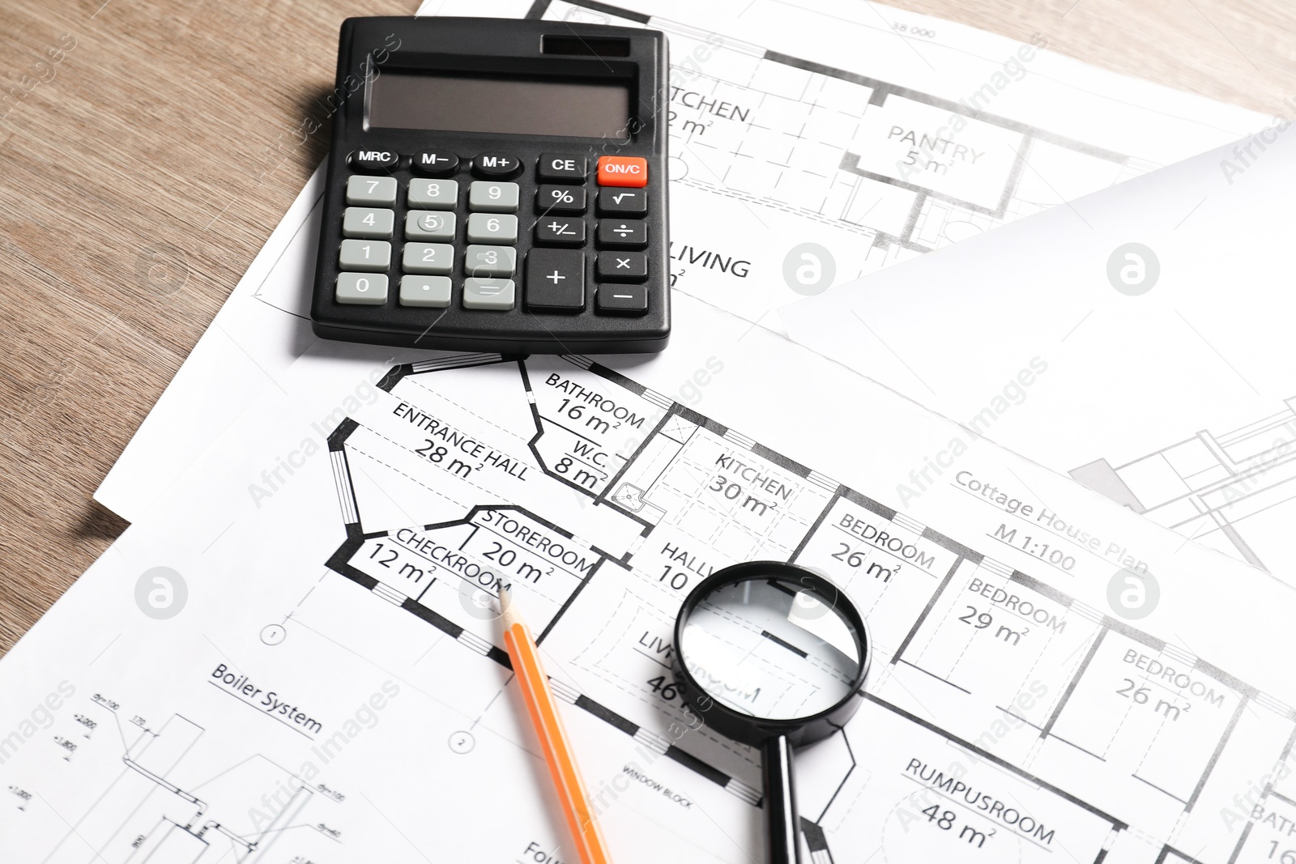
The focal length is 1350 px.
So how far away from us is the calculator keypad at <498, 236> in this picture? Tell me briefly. Depth: 40.4 cm.
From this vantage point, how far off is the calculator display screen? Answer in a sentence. That's 42.5 cm.
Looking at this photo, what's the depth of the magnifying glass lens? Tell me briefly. 35.6 cm.
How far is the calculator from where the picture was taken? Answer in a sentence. I'd estimate 41.0 cm.
